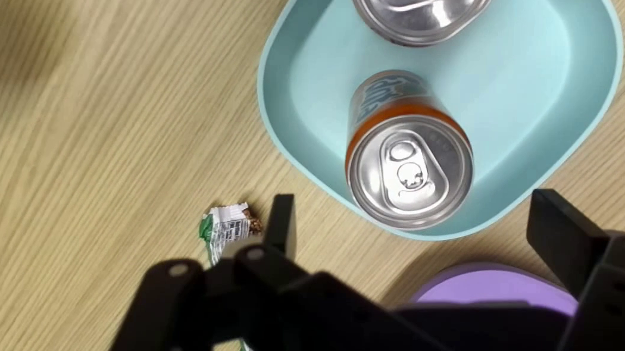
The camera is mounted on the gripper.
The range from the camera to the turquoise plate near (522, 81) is 27.7 cm.
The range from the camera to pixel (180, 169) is 32.3 cm.
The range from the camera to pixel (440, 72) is 27.9 cm.
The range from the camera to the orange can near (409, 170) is 18.3 cm.
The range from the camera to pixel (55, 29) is 29.5 cm.
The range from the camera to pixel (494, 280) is 31.9 cm.
